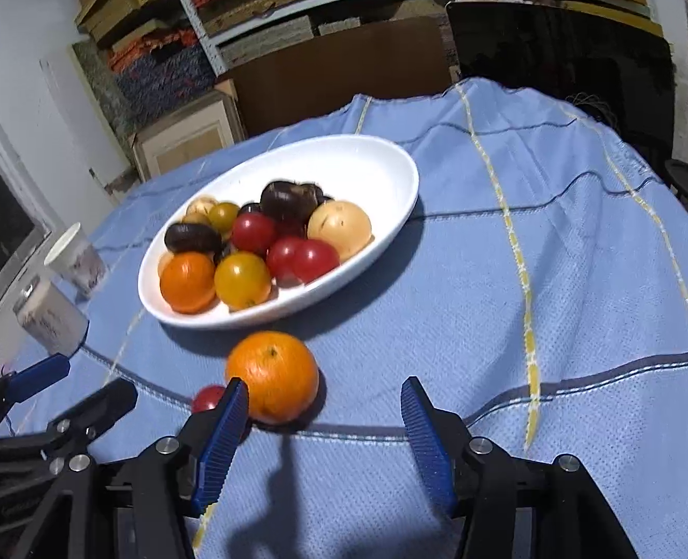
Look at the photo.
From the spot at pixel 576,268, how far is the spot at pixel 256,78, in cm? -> 129.7
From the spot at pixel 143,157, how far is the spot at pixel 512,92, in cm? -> 155.7
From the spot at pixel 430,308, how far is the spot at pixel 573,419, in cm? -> 10.4
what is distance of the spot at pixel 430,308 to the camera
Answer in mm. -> 183
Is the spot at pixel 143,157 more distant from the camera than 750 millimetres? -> yes
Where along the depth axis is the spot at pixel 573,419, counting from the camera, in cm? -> 11.1
